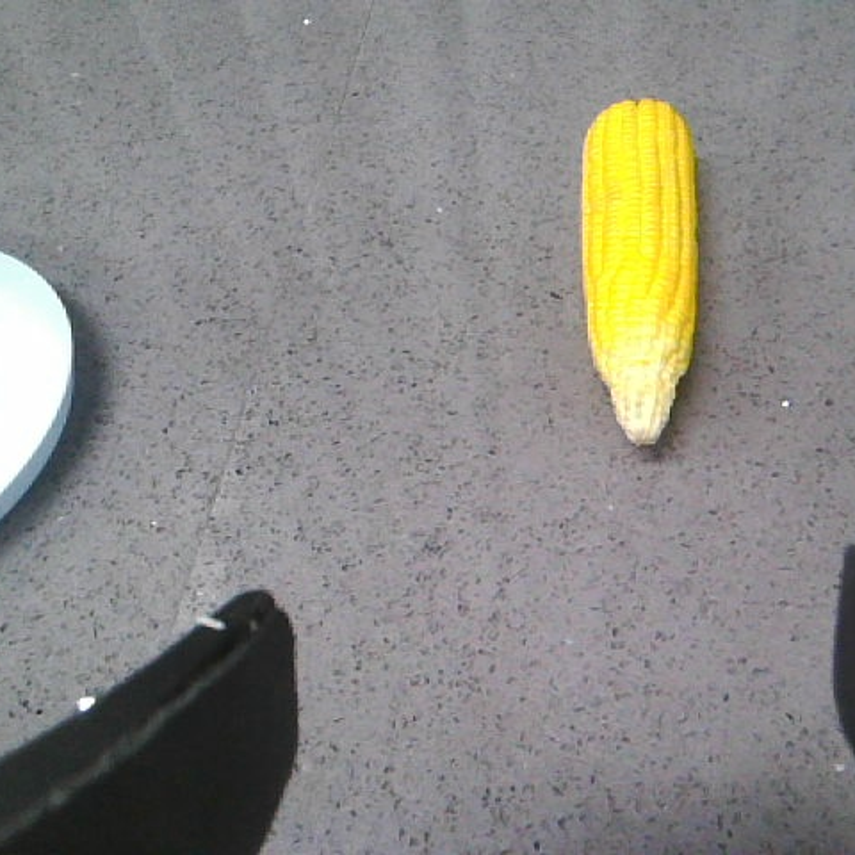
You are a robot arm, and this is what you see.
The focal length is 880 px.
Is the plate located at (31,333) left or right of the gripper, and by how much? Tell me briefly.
Measured left/right from the fingertips, the plate located at (31,333) sits 22.3 cm to the left.
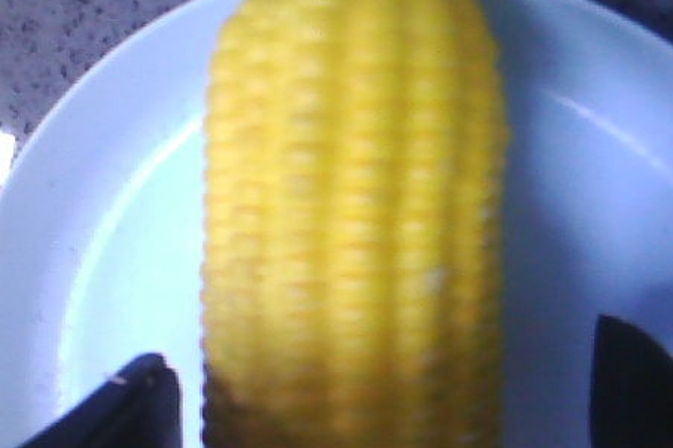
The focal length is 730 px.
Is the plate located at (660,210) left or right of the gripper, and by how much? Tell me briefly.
Measured left/right from the fingertips, the plate located at (660,210) sits 4.8 cm to the right.
